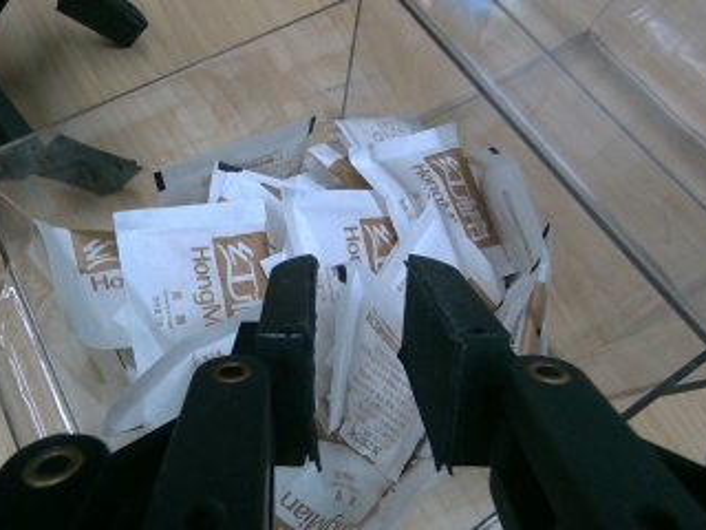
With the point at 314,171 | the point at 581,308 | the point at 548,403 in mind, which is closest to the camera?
the point at 548,403

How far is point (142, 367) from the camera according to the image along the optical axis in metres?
0.14

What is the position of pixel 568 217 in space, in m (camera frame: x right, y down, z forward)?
(0.110, -0.025, 0.255)

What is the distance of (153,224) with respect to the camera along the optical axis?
0.498 ft

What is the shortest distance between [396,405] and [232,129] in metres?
0.12

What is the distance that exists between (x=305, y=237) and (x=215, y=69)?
0.06 meters

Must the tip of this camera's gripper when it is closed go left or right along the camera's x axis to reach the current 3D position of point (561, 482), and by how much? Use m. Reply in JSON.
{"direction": "right", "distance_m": 0.023}

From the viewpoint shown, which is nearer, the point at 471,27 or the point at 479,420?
the point at 479,420

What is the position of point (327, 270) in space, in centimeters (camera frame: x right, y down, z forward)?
(-0.9, 0.2, 15.7)

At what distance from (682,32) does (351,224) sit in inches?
11.05

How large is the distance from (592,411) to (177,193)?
15.5 centimetres

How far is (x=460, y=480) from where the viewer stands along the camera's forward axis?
20.0 cm

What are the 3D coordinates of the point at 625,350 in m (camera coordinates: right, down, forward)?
(0.125, 0.039, 0.230)

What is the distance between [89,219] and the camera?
0.19 m

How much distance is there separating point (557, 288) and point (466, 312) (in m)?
0.17

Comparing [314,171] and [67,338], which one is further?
[314,171]

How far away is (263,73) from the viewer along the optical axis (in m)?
0.16

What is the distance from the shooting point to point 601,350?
228mm

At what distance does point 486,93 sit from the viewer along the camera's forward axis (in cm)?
13.5

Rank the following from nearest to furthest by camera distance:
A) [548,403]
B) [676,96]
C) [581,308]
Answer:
[548,403] < [581,308] < [676,96]

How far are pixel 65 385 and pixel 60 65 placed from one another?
0.737ft

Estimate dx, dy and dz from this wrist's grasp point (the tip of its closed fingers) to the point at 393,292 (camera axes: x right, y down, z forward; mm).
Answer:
(12, 3, 47)

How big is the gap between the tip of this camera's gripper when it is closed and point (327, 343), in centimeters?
3.7

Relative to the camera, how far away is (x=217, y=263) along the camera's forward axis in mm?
155

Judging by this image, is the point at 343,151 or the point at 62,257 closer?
the point at 62,257

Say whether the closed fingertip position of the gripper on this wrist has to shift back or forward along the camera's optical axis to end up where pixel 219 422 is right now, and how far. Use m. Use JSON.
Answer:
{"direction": "back", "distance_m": 0.054}

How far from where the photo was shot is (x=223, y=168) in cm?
18.0
